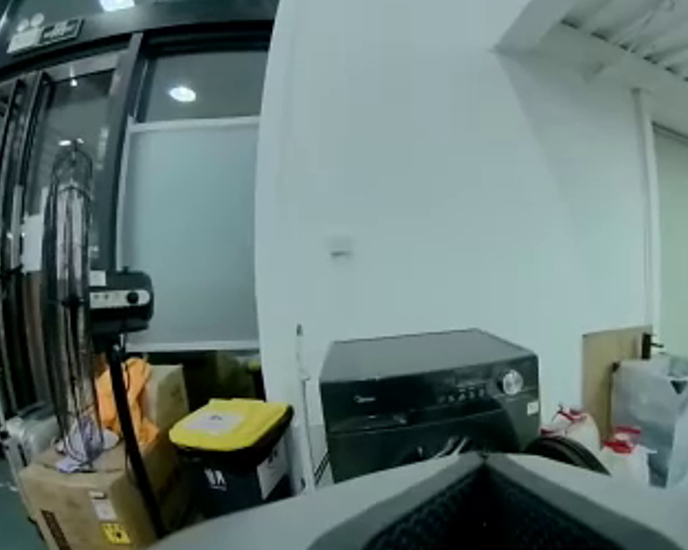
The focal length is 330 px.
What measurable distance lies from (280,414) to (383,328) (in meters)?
0.584

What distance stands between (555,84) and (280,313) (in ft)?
6.424

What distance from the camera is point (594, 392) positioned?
1.512m

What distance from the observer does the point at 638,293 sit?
1.545 m

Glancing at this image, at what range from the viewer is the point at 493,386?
2.554 feet

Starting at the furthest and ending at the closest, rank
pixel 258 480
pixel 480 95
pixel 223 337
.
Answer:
pixel 223 337
pixel 480 95
pixel 258 480

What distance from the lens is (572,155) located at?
154.6 centimetres

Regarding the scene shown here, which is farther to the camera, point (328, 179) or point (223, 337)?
point (223, 337)

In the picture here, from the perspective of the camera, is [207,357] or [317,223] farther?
[207,357]

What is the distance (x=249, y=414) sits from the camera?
1.383 metres

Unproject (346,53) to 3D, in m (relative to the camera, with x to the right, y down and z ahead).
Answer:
(-0.057, -1.088, 1.550)

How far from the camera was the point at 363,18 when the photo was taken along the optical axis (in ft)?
5.082

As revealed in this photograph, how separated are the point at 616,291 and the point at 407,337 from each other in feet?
4.641

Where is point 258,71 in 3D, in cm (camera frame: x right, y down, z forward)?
(-58.6, -120.8, 196.8)

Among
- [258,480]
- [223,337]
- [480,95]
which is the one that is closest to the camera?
[258,480]

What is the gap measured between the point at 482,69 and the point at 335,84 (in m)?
0.788

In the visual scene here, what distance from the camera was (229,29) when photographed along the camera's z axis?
185.5cm

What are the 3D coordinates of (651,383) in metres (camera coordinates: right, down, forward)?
(1.553, 0.593, 1.176)

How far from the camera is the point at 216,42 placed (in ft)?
6.319

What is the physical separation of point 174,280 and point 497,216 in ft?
5.783

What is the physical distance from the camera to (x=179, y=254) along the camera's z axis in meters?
1.905

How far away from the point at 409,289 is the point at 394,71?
3.587ft
